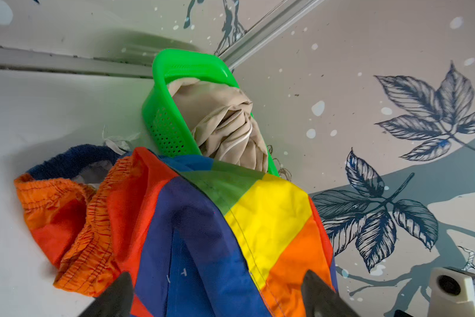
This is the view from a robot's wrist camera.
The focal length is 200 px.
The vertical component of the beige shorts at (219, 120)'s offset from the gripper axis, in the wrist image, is 5 mm up.
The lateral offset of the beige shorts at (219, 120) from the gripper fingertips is 8 mm right.
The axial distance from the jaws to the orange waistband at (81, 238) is 84 mm.
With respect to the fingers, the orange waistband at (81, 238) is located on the left.
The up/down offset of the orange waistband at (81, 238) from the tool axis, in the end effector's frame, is 59 mm down.
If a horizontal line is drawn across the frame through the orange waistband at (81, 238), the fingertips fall below it.
